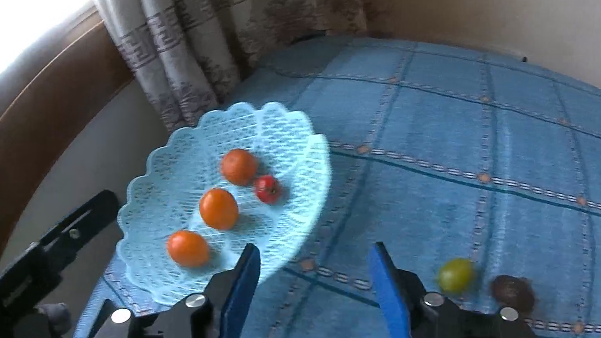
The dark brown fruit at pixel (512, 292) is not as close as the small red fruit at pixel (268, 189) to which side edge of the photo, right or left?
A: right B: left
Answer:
B
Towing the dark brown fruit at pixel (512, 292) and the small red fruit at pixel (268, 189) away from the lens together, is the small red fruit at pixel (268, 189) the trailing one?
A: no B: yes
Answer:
A
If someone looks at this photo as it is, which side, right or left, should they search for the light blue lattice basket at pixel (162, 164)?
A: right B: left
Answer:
B
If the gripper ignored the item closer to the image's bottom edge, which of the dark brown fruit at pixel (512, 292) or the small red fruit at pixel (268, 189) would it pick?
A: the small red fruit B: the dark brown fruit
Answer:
A
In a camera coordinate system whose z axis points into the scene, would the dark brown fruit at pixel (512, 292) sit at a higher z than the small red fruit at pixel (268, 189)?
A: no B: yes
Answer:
A
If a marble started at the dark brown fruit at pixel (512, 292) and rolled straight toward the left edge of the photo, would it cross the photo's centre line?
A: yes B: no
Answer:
A
